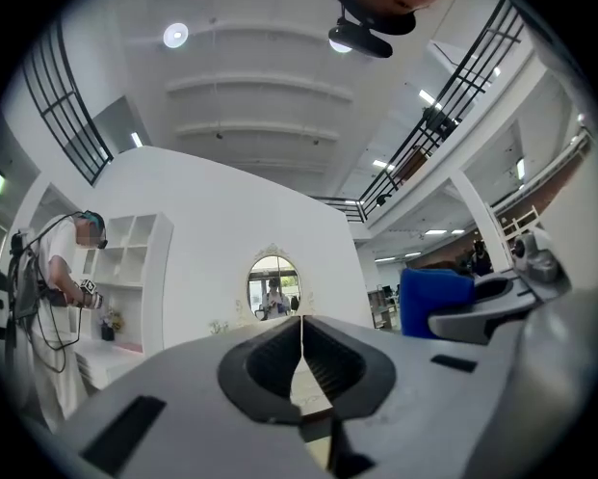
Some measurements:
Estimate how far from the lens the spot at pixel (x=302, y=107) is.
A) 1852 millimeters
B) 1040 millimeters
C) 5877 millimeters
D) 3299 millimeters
D)

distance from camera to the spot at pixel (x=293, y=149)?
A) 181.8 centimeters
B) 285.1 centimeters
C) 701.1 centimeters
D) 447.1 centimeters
D)

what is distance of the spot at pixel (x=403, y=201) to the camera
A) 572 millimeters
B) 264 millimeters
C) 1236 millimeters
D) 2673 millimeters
D)

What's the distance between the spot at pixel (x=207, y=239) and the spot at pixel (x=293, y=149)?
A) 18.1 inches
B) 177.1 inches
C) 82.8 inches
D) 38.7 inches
B)

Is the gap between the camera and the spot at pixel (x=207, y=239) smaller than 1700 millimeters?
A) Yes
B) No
A)

